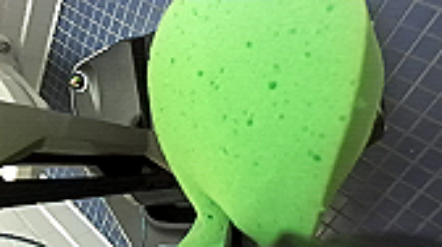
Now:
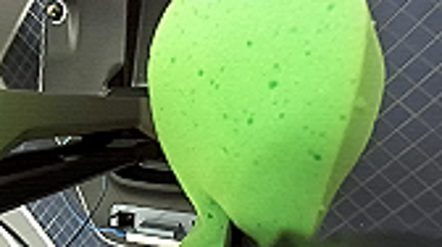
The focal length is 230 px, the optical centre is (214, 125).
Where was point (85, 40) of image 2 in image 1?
[106, 101]
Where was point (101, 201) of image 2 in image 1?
[145, 243]
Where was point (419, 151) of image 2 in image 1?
out of view
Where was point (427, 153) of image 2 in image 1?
out of view
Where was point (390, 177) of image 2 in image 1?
out of view
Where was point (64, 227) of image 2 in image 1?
out of view
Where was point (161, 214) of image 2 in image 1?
out of view
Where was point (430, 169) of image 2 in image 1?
out of view
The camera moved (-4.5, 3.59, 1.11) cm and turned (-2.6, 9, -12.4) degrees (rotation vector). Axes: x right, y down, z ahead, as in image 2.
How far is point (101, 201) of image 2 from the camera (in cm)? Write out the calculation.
In image 1: (145, 243)
Lens distortion: small
With the camera's turn undone = (145, 243) rotated by (2.6, -9, 12.4) degrees = (81, 216)
Parallax in x = 81 - 101 = -20 px
Pixels from centre = 81 - 214 = -133 px
Depth = (focal length × move right - pixels from centre × move ahead) / parallax = (230 × (-4.5) - (-133) × 1.11) / (-20) = (-1035 - (-147.63)) / (-20) = -887.37 / (-20) = 44.4 cm
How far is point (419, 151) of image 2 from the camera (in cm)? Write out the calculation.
In image 1: out of view, so can't triangulate
Estimated depth ≈ 54.3 cm
